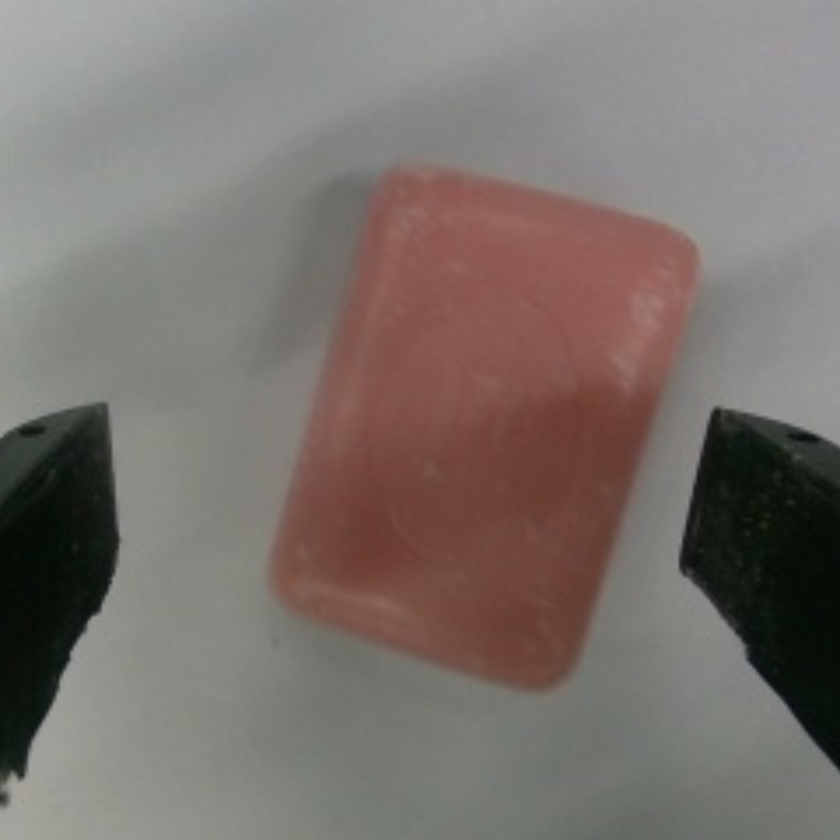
Teleop here, how wide is the pink soap bar at <519, 306> so I can set the jaws? Give it in centimetres. Round it. 5
Compute the real length of the pink soap bar at <519, 306>. Give it in centimetres. Round it. 8
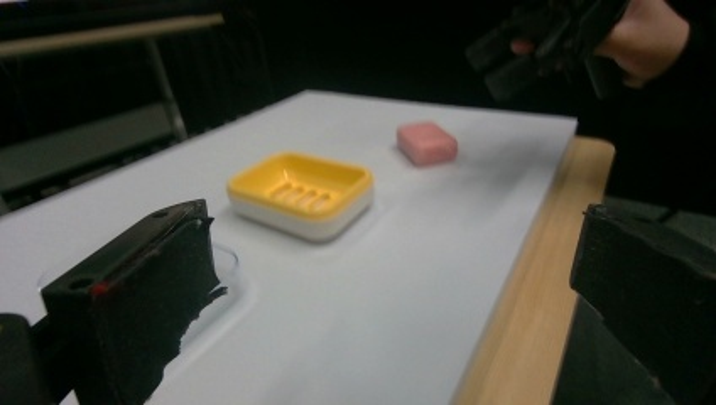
Teleop here, how wide is the pink soap at <426, 144> so I can set the jaws? Give it in centimetres. Round it. 7
